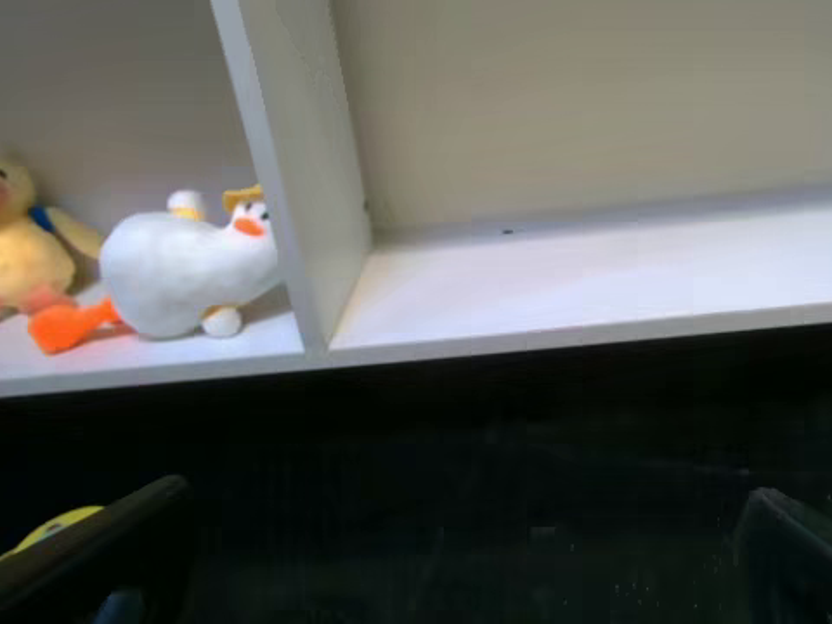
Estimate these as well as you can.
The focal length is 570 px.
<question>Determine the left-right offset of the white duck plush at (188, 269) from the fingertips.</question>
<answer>17 cm left</answer>
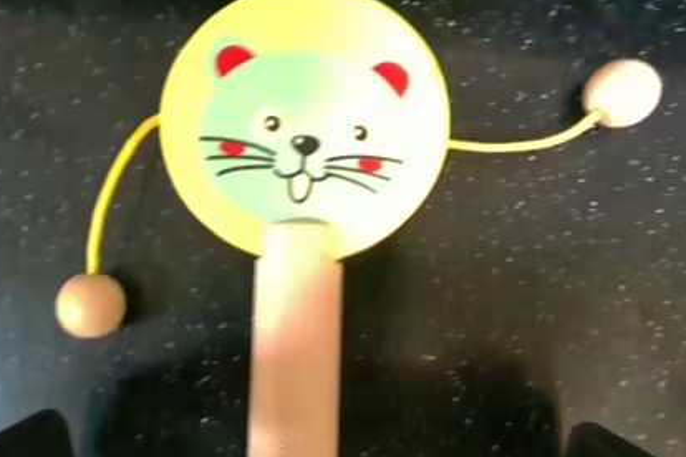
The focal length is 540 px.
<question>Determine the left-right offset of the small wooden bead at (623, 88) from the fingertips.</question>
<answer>5 cm right</answer>
